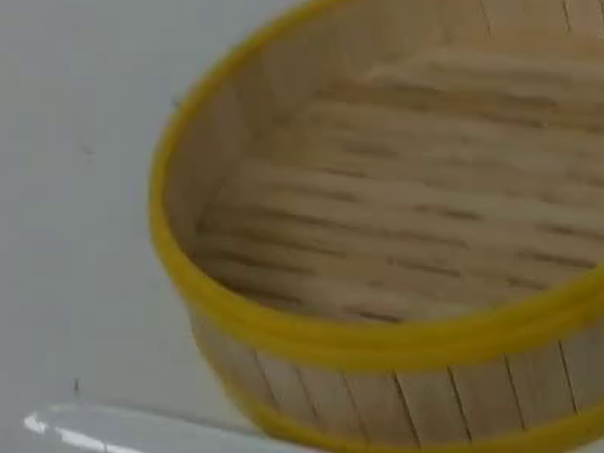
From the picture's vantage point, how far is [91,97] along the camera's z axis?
2.286ft

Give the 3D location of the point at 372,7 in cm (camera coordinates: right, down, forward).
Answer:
(2.9, -8.9, 59.0)

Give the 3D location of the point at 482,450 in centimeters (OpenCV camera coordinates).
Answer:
(5.8, 7.3, 45.4)

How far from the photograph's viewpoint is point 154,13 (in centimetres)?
74.1

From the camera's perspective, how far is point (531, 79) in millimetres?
567

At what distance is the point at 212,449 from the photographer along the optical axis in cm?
49.0

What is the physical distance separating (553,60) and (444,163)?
69 millimetres

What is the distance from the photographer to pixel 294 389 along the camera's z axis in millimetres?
466

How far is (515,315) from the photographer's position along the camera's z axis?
42.0cm

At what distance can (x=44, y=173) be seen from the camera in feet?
2.173

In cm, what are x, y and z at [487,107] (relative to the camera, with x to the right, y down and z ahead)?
(7.3, -4.7, 56.1)

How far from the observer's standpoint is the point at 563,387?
0.441 m

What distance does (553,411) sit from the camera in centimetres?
44.6
